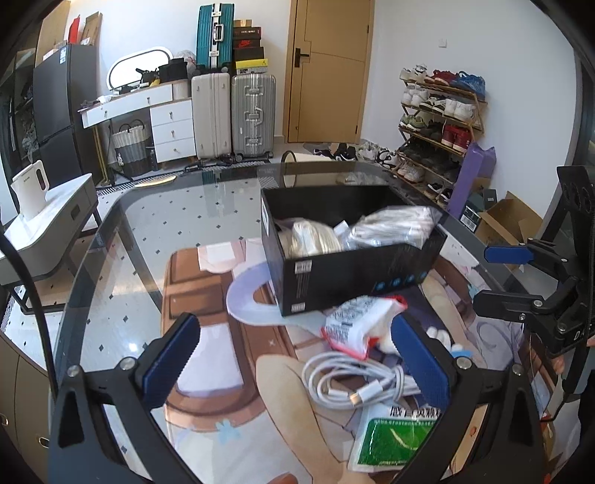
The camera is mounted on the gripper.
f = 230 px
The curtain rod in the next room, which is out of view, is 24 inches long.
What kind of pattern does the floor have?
The floor is pale with small dark diamond-like spots spaced across it.
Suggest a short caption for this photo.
Robot grippers at a cluttered glass table
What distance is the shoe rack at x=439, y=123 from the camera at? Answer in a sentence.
From where the picture was taken, the shoe rack at x=439, y=123 is about 1271 mm away.
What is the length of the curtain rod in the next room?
24 inches
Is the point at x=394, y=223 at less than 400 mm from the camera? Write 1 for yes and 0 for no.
1
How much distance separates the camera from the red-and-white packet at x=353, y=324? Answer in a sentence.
The camera is separated from the red-and-white packet at x=353, y=324 by 168 mm.
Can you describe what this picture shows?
Robot grippers reach over a glass table holding an open box, a coiled cable and some packets, with suitcases, a door and a shoe rack in the background.
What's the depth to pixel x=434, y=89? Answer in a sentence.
Seen from the camera, pixel x=434, y=89 lies at a depth of 1118 mm.
